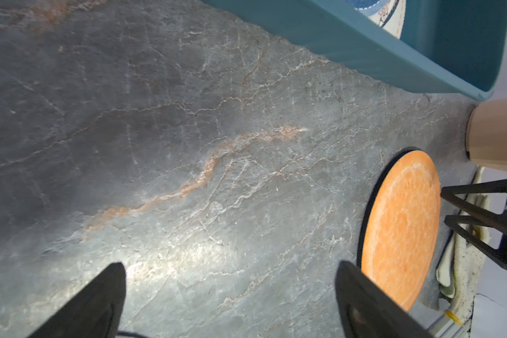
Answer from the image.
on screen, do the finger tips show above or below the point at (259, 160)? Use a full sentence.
The finger tips appear below the point at (259, 160) in the picture.

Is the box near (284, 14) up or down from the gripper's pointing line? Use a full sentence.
For pointing at the box near (284, 14), the required vertical shift in the tool frame is up.

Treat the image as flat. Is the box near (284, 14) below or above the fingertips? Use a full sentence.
In the image, the box near (284, 14) is above the fingertips.

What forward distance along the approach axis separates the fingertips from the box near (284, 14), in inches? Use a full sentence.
Along the tool axis, the box near (284, 14) sits beyond the tool tip by 3.0 in.

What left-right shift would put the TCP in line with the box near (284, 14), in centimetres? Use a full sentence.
The TCP must translate sideways to align with the box near (284, 14), by 3.3 cm right.

